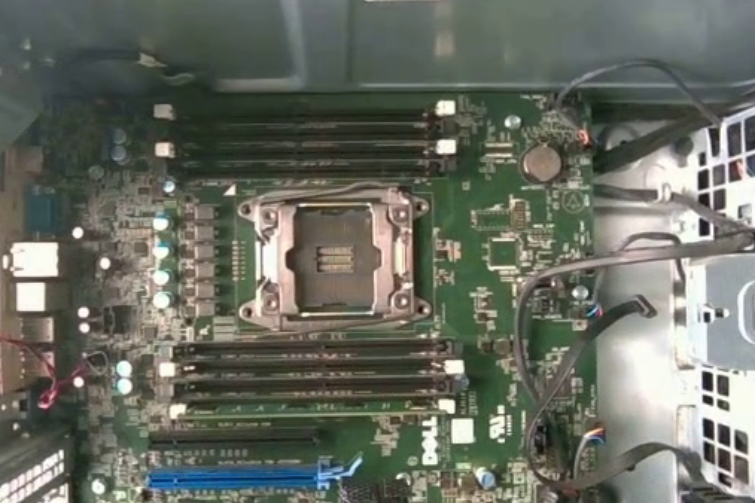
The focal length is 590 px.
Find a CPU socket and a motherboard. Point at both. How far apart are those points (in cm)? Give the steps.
CPU socket: at (335, 249), depth ≈ 31.8 cm
Motherboard: at (298, 267), depth ≈ 31.7 cm
Gap in the image plane ≈ 2.2 cm
Depth gap = 31.8 - 31.7 = 0.1 cm
Straight-line distance = √(gap in the image plane² + depth gap²) = √(2.2² + 0.1²) = 2.2 cm
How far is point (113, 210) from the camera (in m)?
0.320
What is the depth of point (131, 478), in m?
0.318
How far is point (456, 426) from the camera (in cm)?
31.9
